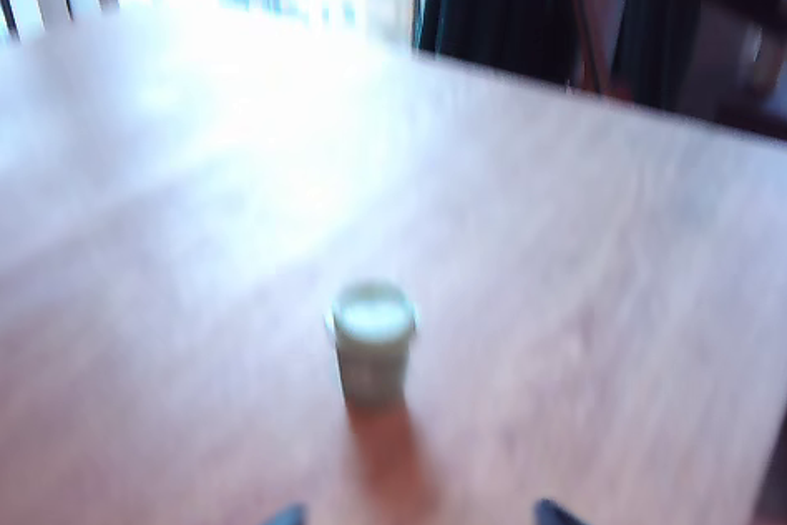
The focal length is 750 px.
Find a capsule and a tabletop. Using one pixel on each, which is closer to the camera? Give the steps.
Capsule: at (374, 343), depth: about 28.4 cm
Tabletop: at (102, 288), depth: about 38.2 cm
Comparison: 28.4 < 38.2
Closer to the camera: capsule
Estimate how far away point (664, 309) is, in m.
0.372
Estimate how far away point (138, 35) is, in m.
0.757
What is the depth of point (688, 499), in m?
0.275
